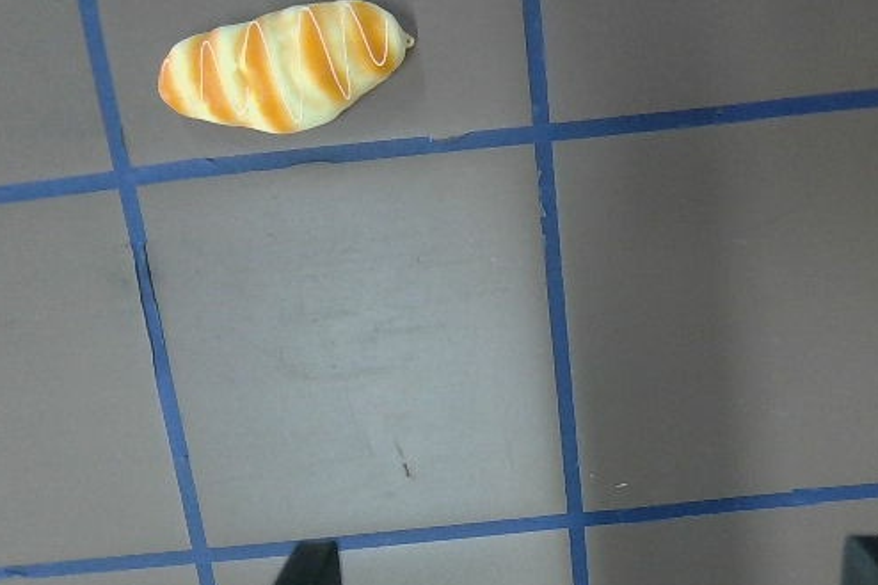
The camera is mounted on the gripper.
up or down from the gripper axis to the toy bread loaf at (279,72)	Up.
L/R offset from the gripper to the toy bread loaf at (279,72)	Left: 14.8 cm.
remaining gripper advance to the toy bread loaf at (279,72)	29.3 cm.
